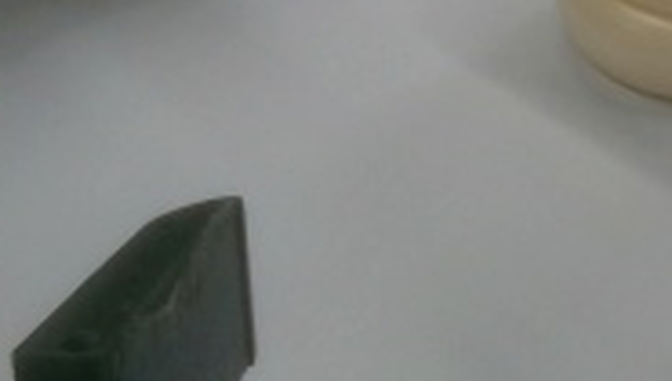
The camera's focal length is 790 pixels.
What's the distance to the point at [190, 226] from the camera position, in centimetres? about 9.3 centimetres
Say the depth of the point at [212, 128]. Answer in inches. about 11.1 inches
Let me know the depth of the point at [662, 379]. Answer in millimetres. about 184 millimetres
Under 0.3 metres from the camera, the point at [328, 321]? yes
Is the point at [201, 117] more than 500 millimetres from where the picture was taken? no
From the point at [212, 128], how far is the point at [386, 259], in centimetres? about 8.9 centimetres
